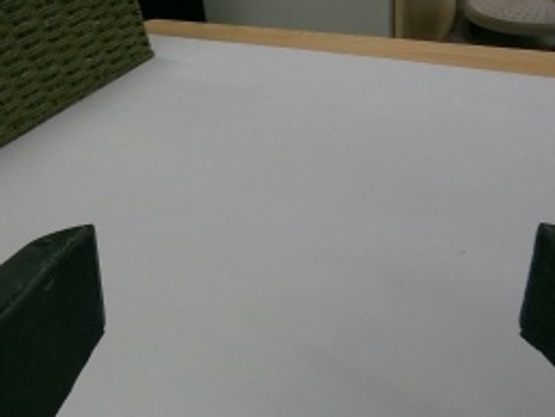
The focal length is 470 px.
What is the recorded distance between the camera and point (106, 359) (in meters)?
0.239

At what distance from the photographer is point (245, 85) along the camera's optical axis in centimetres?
46.3

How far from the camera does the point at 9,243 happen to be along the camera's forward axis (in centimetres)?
32.4

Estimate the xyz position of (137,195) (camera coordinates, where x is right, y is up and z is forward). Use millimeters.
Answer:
(-104, 10, 345)

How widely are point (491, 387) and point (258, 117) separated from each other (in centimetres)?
28.1

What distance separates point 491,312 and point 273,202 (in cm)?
14.9

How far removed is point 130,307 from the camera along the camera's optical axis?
10.38 inches

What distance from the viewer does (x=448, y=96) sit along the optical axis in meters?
0.388

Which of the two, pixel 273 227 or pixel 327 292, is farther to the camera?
pixel 273 227

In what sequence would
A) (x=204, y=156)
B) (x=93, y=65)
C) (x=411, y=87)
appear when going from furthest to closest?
(x=93, y=65) → (x=411, y=87) → (x=204, y=156)

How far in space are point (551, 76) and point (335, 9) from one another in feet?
4.077

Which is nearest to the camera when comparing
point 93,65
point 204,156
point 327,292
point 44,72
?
point 327,292

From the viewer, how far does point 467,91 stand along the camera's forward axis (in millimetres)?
389

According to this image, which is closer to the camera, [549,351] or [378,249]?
[549,351]

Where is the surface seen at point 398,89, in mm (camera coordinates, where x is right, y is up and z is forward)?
(105, 103, 409)

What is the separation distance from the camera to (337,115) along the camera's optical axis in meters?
0.391

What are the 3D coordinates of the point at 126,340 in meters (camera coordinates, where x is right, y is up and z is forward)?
(-0.080, -0.070, 0.247)

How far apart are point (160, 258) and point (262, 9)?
156.3cm

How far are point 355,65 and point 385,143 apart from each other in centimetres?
14.0

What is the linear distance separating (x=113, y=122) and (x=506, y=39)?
5.810 feet

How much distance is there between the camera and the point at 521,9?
5.643ft

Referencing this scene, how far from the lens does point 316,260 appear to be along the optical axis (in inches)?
10.68

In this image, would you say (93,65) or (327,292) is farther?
(93,65)
